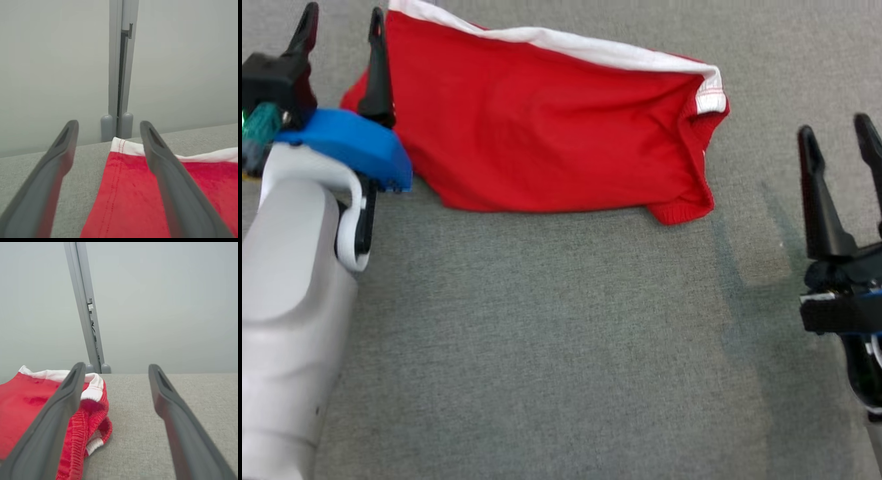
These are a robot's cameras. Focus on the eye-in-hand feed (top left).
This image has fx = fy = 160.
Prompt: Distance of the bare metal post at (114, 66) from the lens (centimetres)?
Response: 42.1

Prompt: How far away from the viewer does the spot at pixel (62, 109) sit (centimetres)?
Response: 45.6

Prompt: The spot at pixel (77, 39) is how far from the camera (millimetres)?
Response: 365

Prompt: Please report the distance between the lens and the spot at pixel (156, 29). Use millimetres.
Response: 391

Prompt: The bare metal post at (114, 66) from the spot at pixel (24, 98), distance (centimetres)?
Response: 25.3

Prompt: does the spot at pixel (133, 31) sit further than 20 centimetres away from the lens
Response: Yes.

